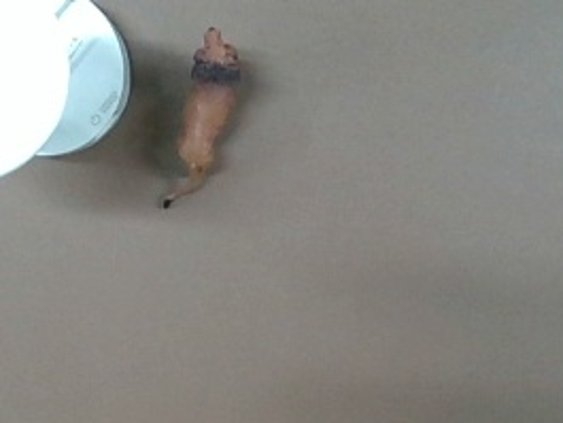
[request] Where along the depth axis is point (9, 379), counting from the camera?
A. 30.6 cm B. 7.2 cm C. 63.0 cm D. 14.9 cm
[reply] C
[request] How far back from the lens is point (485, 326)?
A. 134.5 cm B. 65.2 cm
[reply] B
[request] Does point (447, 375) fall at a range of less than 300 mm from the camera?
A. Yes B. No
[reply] B
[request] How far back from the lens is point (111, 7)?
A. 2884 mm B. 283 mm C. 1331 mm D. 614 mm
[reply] D
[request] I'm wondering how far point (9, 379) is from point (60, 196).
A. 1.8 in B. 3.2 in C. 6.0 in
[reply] C
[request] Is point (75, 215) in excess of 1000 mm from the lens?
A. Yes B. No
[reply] B
